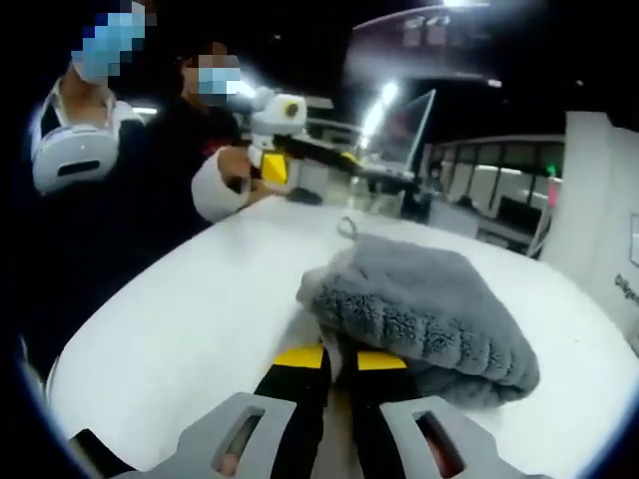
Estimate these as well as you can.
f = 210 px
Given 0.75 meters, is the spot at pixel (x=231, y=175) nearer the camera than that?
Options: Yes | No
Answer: Yes
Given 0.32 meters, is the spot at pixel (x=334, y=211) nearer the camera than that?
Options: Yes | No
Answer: No
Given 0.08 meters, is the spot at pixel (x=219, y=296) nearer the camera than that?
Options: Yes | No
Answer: No
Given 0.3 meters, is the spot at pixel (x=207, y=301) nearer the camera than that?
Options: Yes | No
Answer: Yes
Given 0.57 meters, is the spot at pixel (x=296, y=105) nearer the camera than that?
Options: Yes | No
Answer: Yes
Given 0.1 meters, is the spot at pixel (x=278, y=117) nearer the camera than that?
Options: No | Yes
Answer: No
